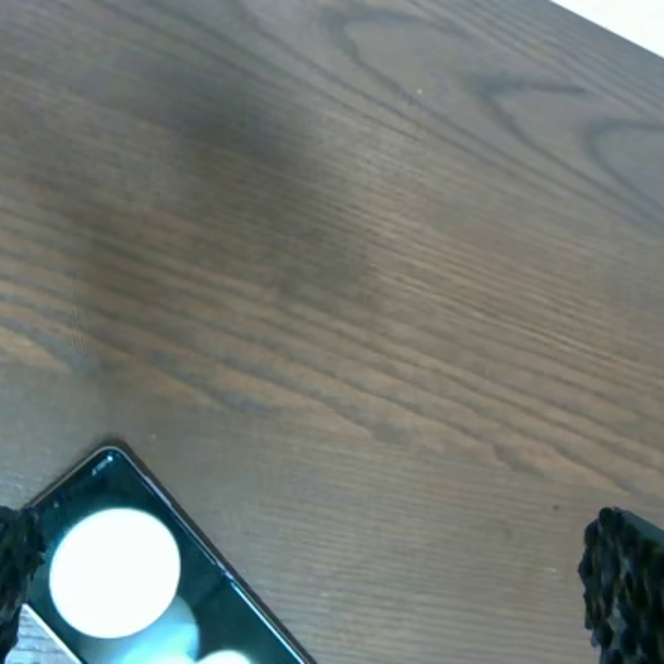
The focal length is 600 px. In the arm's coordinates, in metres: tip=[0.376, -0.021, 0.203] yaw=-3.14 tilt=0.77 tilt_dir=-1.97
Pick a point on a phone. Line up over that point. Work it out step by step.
Phone: at (142, 600)
Where the gripper would land: (156, 501)
Offset right in the image: about -0.003 m
Offset up in the image: about -0.044 m
Image right, in the arm's axes = (cos(yaw), sin(yaw)) = (cos(-3.14), sin(-3.14)) = (-1.000, -0.002)
Image up, in the arm's axes = (-sin(yaw), cos(yaw)) = (0.002, -1.000)
Move = offset right * image right + offset up * image up = -0.003 * (-1.000, -0.002) + (-0.044) * (0.002, -1.000) = (0.003, 0.044) m
Target = tip + move = (0.376, -0.021) + (0.003, 0.044) = (0.379, 0.023) m
Distance to move = sqrt(0.003^2 + 0.044^2) = 0.044 m
Already lined up (within 0.02 m)? 0.044 >= 0.02, so no
